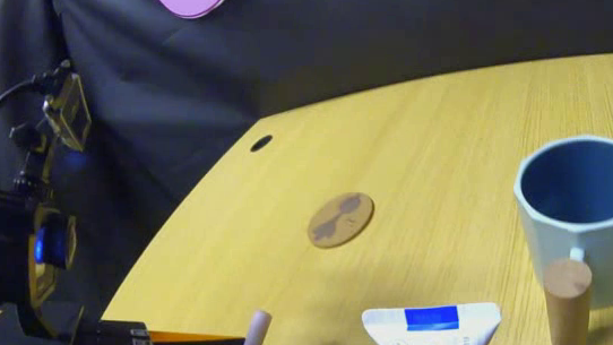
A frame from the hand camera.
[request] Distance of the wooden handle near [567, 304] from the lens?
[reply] 10.6 cm
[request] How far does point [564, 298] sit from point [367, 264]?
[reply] 22.7 cm
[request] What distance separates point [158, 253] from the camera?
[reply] 61.6 cm
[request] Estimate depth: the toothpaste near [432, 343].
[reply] 10.4 cm
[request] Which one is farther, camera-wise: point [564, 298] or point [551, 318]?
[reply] point [551, 318]
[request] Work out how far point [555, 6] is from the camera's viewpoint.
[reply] 39.7 cm
